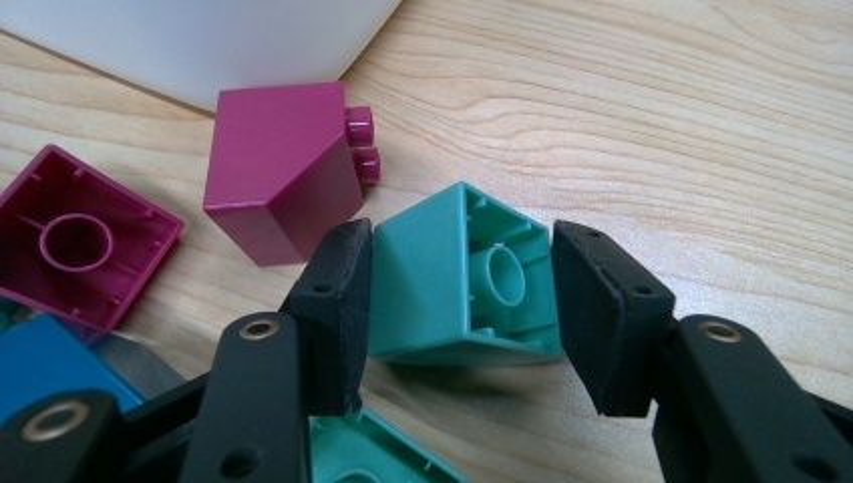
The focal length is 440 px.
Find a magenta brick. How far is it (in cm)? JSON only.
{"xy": [294, 155], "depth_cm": 9.3}
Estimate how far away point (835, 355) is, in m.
0.104
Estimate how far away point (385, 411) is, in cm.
10.1
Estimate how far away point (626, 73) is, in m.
0.141
